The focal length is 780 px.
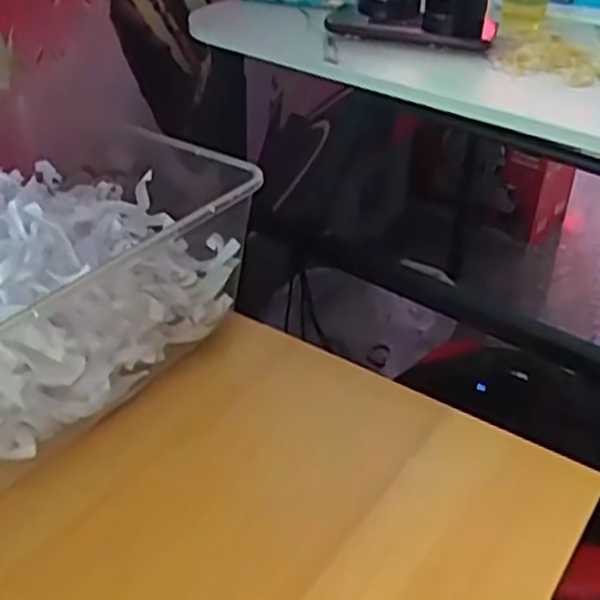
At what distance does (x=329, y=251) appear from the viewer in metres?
0.890

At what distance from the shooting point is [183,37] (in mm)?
855

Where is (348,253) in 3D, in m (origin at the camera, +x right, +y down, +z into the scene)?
(0.055, -0.052, 0.874)

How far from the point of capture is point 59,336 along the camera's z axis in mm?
537

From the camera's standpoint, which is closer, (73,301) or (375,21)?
(73,301)

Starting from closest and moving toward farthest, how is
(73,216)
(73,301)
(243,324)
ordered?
(73,301), (73,216), (243,324)

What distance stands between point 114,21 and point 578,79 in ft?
1.497

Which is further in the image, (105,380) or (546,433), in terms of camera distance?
(546,433)

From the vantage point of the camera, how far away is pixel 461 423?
1.914ft

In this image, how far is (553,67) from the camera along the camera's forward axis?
731 mm

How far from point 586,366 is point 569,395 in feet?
0.105

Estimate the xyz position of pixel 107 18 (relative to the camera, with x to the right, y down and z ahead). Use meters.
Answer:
(-0.190, -0.277, 0.765)

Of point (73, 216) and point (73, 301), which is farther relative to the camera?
point (73, 216)

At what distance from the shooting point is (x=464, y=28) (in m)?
0.735

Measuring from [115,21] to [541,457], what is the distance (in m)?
0.579

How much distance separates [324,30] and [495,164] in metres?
1.003

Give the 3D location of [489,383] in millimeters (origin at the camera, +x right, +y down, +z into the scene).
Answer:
(183, 80, 754)

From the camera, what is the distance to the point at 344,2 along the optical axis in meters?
0.814

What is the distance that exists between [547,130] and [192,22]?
0.394 m

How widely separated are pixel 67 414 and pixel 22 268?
11.2 cm

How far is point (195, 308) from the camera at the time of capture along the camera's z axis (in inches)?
24.77

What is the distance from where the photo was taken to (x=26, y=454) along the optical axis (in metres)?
0.520

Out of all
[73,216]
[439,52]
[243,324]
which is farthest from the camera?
[439,52]
